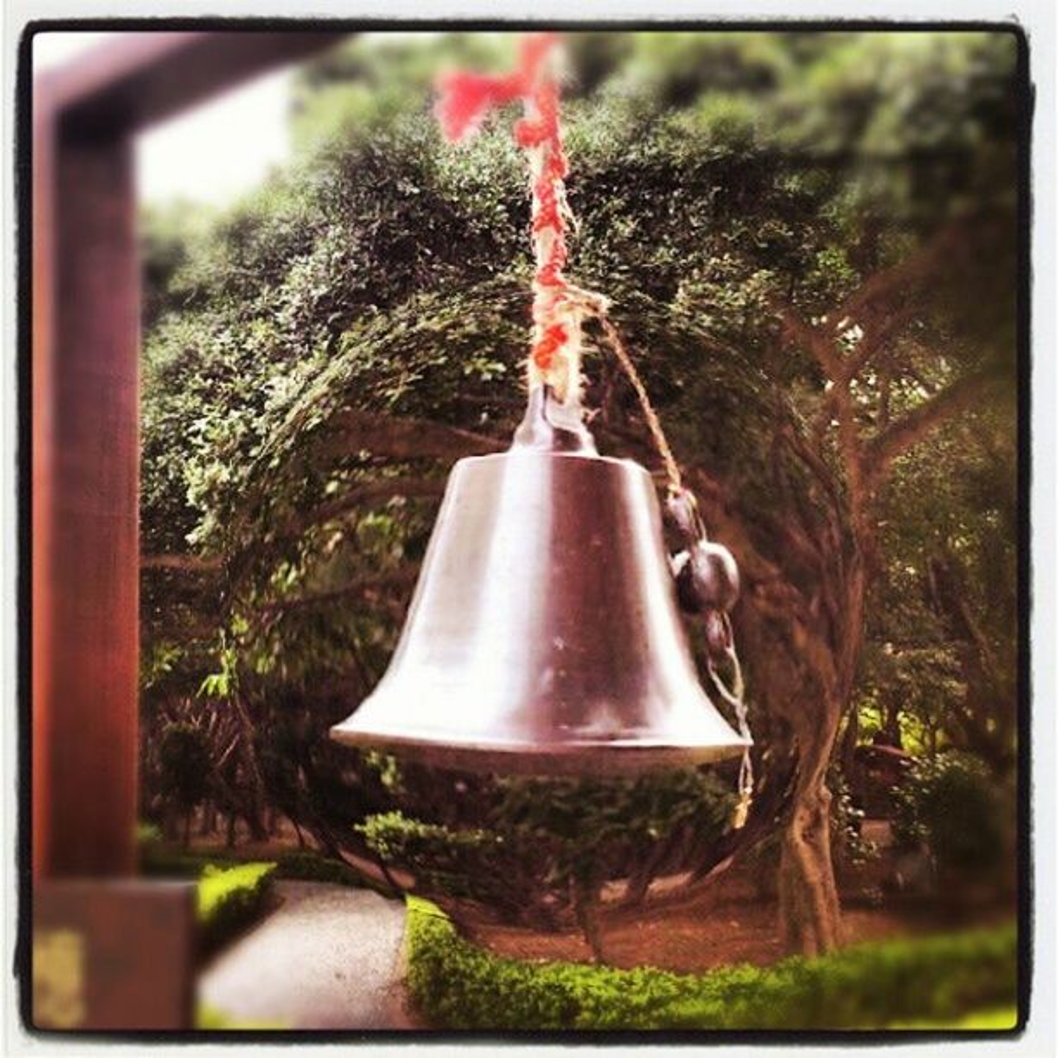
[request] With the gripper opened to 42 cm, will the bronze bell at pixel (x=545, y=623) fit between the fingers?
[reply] yes
